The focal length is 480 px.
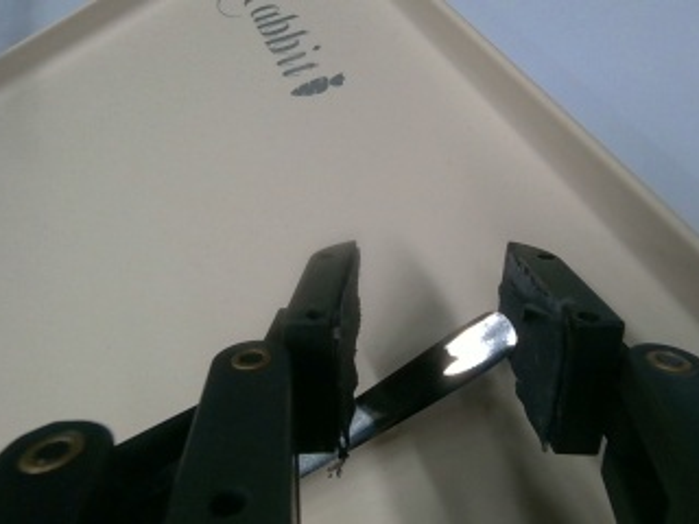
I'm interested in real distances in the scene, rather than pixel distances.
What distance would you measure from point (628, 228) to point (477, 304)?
0.129 ft

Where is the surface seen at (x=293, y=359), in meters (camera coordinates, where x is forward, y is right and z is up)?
(0.071, -0.008, -0.014)

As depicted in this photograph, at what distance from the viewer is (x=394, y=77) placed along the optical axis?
16.1 centimetres

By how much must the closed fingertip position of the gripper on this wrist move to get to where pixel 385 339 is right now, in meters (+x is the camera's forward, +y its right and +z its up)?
(0.008, -0.008, -0.013)

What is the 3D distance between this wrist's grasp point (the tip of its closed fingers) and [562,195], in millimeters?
46

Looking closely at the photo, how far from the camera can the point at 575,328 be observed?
0.066 metres

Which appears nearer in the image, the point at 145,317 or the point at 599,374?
the point at 599,374

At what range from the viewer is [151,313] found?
14.9cm

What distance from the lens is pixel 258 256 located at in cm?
14.5

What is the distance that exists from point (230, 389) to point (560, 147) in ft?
0.334

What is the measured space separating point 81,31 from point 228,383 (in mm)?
248

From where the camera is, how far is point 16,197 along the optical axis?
0.203m

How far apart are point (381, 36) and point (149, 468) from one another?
16.1cm

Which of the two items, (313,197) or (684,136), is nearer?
(684,136)

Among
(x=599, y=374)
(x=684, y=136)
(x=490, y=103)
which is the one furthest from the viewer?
(x=490, y=103)

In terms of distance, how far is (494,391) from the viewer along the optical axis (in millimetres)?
104

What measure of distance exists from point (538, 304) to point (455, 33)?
109 mm

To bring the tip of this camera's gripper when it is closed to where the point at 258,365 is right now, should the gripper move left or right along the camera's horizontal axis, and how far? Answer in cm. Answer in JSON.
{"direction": "left", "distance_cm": 3.0}

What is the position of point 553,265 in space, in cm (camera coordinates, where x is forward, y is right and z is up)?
(8.2, 3.6, -0.1)

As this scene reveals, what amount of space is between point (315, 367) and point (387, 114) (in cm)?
10.6

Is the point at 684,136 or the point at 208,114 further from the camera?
the point at 208,114

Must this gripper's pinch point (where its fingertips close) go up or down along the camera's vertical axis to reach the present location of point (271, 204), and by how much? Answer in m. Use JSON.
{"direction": "up", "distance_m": 0.025}

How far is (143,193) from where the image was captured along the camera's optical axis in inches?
7.00

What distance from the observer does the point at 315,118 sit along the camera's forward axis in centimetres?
16.5

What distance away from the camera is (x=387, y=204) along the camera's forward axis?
0.452 ft

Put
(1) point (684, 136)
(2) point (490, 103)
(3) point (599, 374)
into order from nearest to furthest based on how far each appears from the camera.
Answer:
(3) point (599, 374) → (1) point (684, 136) → (2) point (490, 103)

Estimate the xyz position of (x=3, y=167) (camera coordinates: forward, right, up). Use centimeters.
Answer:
(21.7, -15.1, 4.2)
